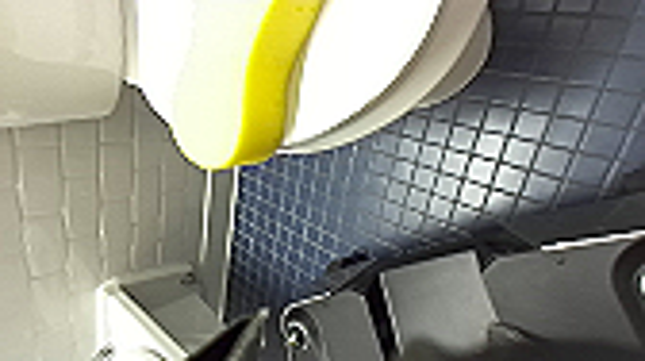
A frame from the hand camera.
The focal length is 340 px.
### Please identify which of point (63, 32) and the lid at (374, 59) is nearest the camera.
the lid at (374, 59)

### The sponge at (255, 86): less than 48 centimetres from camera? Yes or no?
yes

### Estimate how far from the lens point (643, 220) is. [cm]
34.6 centimetres

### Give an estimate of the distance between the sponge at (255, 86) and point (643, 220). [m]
0.419 metres

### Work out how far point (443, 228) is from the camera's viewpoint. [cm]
72.9 centimetres

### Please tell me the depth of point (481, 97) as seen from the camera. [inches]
25.3 inches

